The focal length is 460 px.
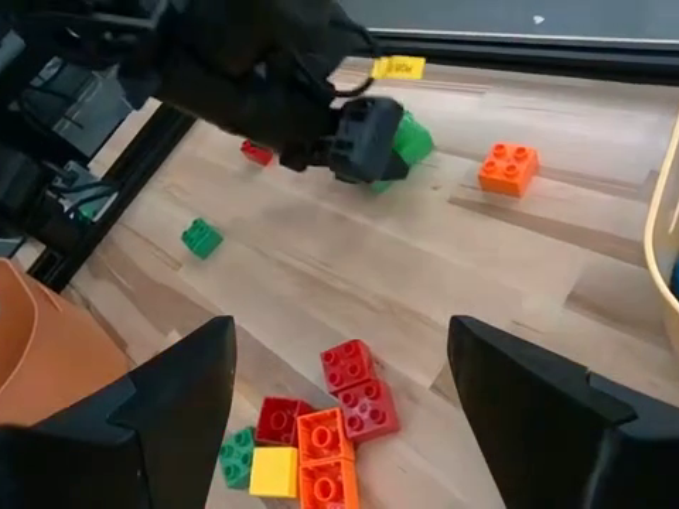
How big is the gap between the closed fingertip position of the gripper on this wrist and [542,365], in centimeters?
4.4

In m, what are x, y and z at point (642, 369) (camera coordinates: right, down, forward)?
(0.169, 0.065, 0.268)

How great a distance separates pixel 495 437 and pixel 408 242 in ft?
0.960

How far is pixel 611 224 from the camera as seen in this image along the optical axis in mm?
315

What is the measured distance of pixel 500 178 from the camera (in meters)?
0.345

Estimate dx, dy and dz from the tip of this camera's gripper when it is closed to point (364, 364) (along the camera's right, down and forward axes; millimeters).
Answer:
(14, 57, 211)

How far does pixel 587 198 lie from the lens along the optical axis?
0.330 metres

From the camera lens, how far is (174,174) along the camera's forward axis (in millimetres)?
580

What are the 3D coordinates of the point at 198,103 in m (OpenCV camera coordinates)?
(-0.091, -0.097, 0.288)

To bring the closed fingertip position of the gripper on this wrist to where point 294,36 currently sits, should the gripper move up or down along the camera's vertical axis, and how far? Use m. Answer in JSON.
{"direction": "up", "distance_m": 0.140}

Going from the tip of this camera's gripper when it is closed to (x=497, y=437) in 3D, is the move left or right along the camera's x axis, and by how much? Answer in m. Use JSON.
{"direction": "right", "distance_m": 0.027}

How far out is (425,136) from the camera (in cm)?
39.8

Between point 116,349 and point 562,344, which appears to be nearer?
point 562,344

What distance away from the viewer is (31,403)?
1.124 ft

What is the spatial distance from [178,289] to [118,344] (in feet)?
0.293

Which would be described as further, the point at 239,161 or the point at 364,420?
the point at 239,161

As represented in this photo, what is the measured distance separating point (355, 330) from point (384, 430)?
82 mm

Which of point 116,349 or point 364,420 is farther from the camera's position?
point 116,349

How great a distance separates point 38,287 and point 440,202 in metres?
0.379

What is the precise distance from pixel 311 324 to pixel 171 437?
313 mm

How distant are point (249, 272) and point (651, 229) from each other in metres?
0.327

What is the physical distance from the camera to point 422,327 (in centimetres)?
33.6

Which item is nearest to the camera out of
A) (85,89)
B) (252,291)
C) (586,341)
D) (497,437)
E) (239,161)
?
(497,437)

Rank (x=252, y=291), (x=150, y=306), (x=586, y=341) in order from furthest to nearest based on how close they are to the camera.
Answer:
(x=150, y=306), (x=252, y=291), (x=586, y=341)

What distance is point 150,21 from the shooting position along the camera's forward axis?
0.236 meters

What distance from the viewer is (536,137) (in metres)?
0.372

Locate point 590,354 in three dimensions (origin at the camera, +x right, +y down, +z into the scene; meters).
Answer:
(0.148, 0.059, 0.283)
